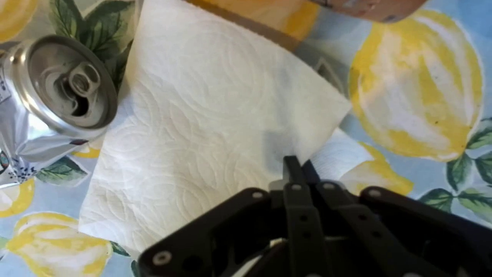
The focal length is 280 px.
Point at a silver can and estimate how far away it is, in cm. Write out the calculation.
Pixel: (59, 98)
Edges: (58, 35), (58, 159)
Size in the image = 159 - 35 = 124 px
Physical size ≈ 6.8 cm
Depth = focal length × physical size / size in the image = 280 × 6.8 / 124 = 15.4 cm
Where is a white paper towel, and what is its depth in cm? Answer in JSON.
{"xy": [229, 107], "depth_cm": 16.9}
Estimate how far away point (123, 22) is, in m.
0.169
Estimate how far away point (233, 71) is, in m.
0.161
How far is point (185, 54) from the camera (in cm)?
16.3
